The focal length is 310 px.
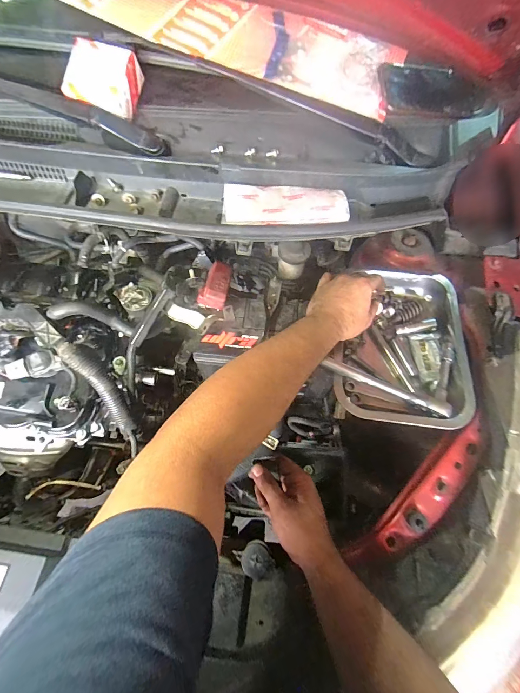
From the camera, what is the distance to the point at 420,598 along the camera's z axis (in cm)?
38.2

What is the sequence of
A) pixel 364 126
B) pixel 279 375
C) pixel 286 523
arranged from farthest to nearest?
pixel 364 126, pixel 286 523, pixel 279 375

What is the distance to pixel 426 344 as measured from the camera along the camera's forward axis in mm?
487

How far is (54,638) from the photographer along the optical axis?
0.452 feet

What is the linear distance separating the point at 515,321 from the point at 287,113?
47.0cm

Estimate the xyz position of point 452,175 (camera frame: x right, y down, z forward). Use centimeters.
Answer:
(31.8, -28.2, 51.8)

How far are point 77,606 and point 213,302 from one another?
392 millimetres

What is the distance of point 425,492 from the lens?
426 mm

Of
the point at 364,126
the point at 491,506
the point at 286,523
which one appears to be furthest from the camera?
the point at 364,126

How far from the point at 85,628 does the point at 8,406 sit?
0.48 meters

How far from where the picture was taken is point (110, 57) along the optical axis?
1.532 feet

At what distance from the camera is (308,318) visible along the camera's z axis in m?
0.39

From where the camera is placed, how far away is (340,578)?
338mm

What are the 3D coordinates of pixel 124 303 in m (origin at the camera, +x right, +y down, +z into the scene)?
(-0.267, -0.085, 0.617)

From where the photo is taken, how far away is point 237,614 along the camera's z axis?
426 millimetres

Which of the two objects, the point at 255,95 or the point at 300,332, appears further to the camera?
the point at 255,95

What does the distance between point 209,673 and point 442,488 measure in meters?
0.37

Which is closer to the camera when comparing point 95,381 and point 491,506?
point 491,506

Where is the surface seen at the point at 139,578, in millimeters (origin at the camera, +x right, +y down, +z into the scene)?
(-63, 121, 164)

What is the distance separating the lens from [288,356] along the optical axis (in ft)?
1.09

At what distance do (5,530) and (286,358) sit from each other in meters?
0.51

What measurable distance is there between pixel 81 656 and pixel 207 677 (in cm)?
36.5

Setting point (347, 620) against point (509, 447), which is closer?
point (347, 620)
